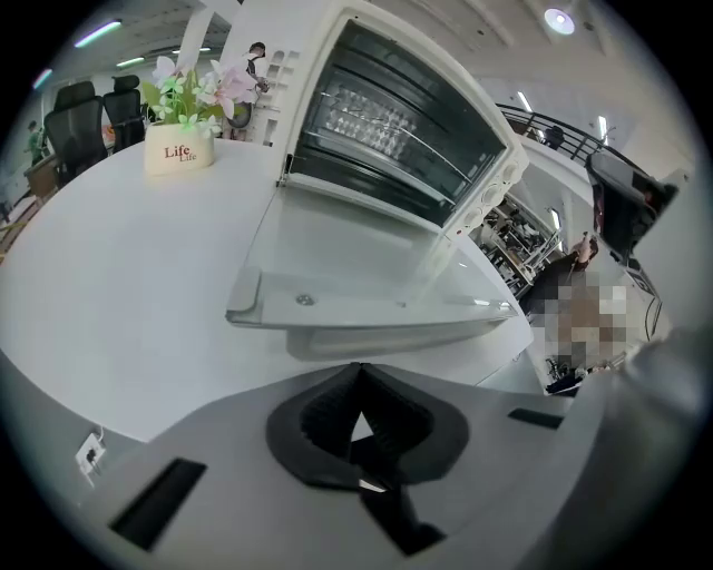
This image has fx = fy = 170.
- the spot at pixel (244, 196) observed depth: 19.1 cm
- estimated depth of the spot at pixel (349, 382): 7.9 cm
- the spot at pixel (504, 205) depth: 288.4 cm
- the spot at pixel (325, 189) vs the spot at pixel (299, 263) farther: The spot at pixel (325, 189)
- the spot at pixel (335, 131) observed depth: 31.7 cm
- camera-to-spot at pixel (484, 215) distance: 29.8 cm
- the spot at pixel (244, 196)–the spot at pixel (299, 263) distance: 17.7 cm
